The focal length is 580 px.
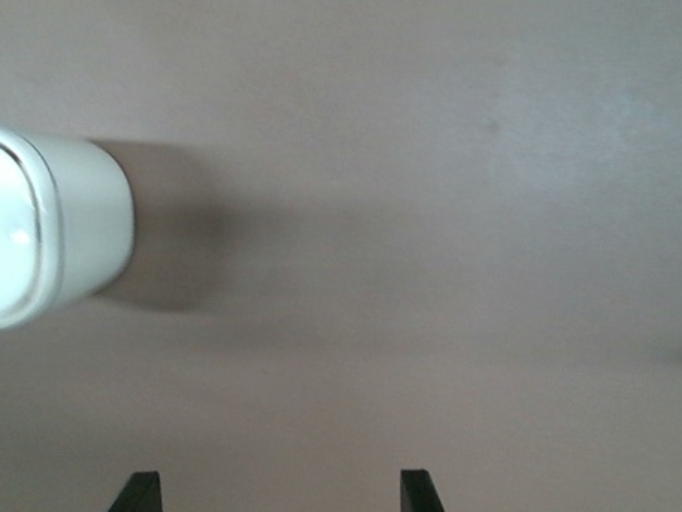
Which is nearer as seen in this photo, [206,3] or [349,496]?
[206,3]

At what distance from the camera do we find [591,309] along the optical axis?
0.448m

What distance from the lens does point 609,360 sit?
452mm

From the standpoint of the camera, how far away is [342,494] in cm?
49.1

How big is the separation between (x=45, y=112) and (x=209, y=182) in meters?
0.150

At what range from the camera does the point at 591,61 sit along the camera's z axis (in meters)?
0.423

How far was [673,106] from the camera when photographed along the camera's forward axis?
1.386 feet

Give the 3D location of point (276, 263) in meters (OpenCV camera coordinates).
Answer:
(-0.052, 0.006, 0.467)

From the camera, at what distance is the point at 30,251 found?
0.344 m

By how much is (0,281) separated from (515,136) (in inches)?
14.45

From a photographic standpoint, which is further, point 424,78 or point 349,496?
point 349,496

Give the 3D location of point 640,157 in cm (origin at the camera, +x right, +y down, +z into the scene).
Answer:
(21.9, -7.2, 42.9)

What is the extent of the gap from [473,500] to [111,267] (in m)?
0.355

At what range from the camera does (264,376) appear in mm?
482

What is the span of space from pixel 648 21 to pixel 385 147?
202mm

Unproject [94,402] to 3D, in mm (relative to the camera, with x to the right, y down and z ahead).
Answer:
(-221, 131, 501)

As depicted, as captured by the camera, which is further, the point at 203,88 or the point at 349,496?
the point at 349,496

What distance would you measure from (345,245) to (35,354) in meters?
0.297

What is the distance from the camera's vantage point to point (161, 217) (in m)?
0.471

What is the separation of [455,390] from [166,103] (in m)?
0.328

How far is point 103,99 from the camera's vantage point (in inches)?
18.16
